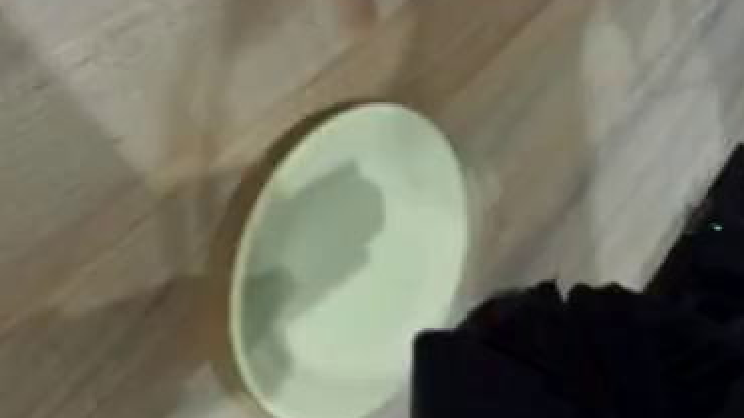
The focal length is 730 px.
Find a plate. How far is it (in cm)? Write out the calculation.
Pixel: (352, 260)
Opposite edges: (263, 409), (429, 119)
Size in the image = sqrt((429 - 263)**2 + (409 - 119)**2) = 334 px
True size ~ 11.5 cm
Depth = focal length * true size / size in the image = 730 * 11.5 / 334 = 25.1 cm
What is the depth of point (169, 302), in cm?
20.5
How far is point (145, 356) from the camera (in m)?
0.202
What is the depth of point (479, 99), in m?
0.296
